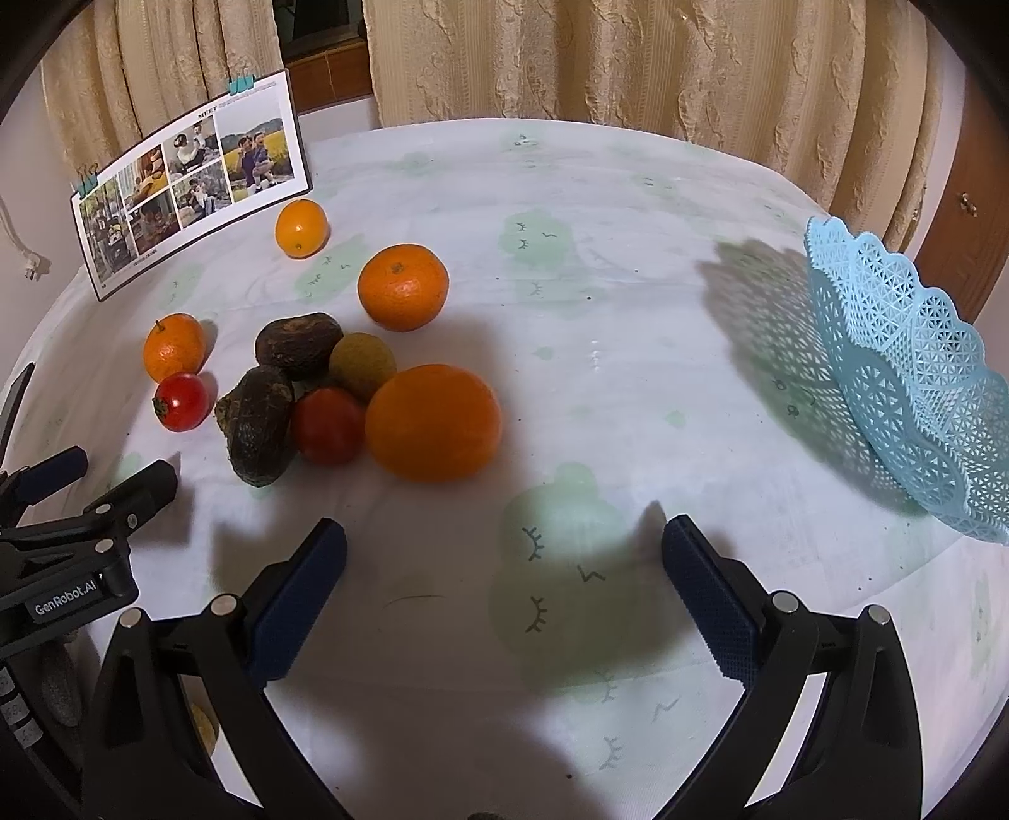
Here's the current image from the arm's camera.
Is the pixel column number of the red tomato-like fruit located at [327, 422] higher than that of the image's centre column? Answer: No
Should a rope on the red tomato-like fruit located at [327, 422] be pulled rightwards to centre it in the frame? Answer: Yes
